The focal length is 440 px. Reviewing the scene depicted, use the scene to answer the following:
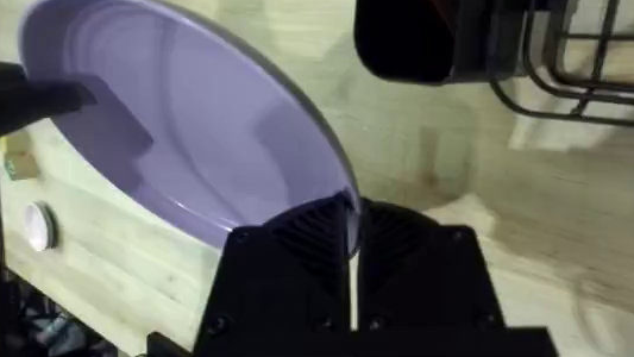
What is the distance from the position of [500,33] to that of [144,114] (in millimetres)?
182

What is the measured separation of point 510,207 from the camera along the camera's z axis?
30.2cm

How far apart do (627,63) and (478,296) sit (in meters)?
0.217

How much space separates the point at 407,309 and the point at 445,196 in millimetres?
227

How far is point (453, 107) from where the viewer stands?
0.313 metres

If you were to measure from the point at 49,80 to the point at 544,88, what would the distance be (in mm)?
259

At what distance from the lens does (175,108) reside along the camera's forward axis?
212mm

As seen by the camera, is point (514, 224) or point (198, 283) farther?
point (198, 283)

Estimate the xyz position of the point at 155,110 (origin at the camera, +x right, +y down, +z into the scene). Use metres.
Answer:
(-0.079, -0.034, 0.217)

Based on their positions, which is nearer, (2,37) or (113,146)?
(113,146)

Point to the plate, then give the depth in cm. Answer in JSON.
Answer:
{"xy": [175, 141], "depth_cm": 22.4}

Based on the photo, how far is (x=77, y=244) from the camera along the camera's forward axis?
0.667 metres

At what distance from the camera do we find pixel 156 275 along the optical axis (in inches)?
22.27

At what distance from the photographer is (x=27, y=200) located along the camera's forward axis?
0.733 metres

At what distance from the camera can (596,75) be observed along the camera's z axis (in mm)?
256

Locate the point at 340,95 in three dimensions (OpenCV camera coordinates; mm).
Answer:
(20, -70, 367)

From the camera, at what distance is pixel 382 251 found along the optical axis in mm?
146

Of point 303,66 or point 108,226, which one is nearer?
point 303,66
